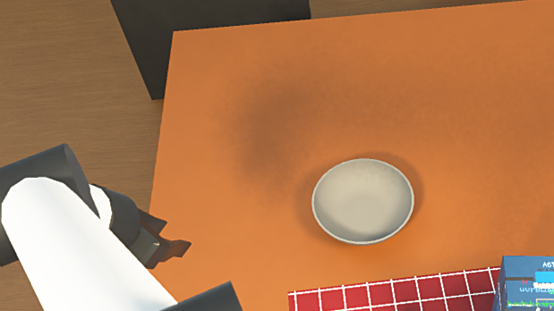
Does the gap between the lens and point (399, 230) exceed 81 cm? yes
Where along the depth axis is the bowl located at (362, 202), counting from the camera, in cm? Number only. 110.8
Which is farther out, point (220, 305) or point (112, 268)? point (112, 268)
